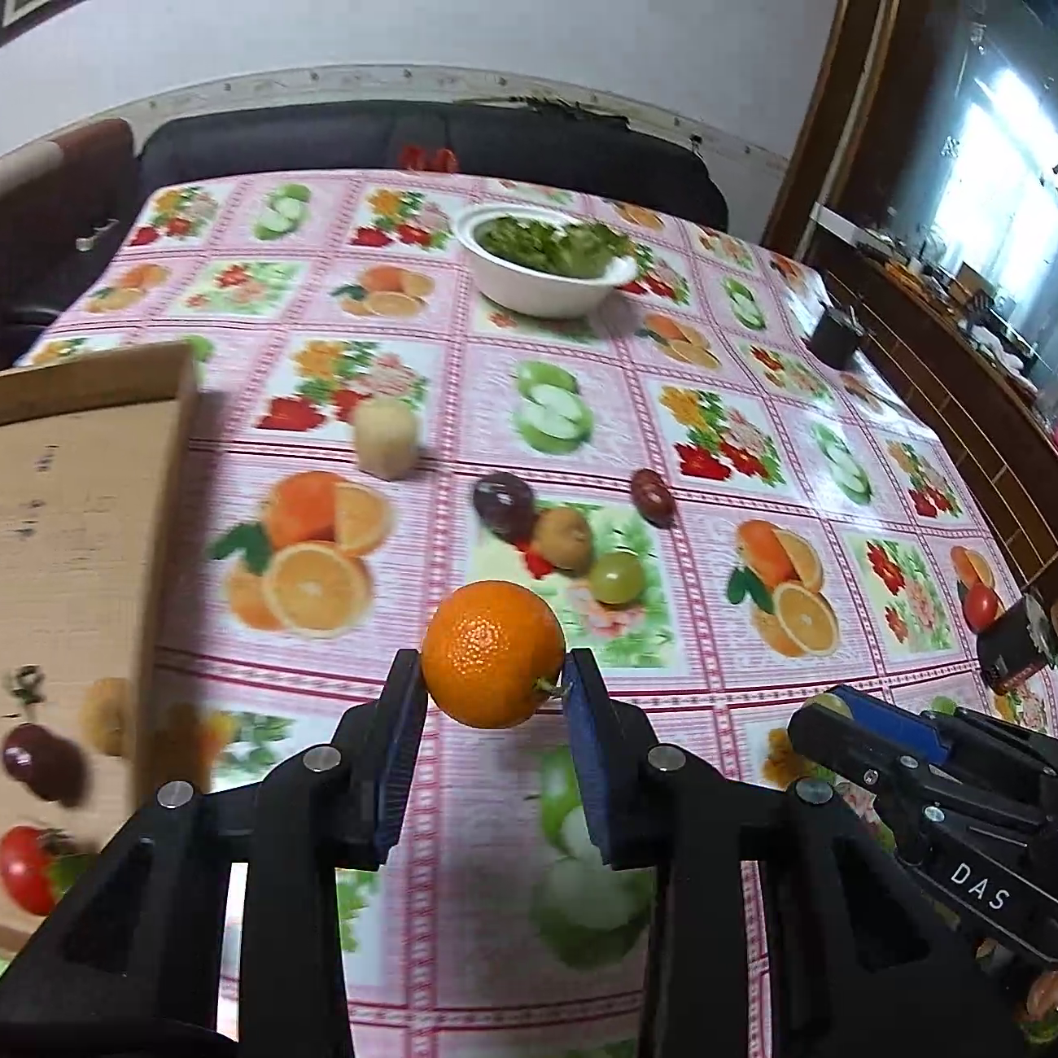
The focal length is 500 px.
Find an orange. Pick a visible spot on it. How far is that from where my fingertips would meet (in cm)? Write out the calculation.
Where the fingertips would meet: pixel (492, 665), depth ≈ 13.1 cm
Orange: pixel (492, 644), depth ≈ 10.6 cm
Ahead = object depth − fingertip depth = 10.6 − 13.1 = -2.5 cm
Right of the fingertips ≈ 0.0 cm
Down from the fingertips ≈ -1.1 cm
Total distance = √(ahead² + right² + down²) = √((-2.5)² + 0.0² + (-1.1)²) = 2.7 cm
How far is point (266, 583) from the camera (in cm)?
19.5
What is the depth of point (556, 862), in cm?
14.6
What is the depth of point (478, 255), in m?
0.310
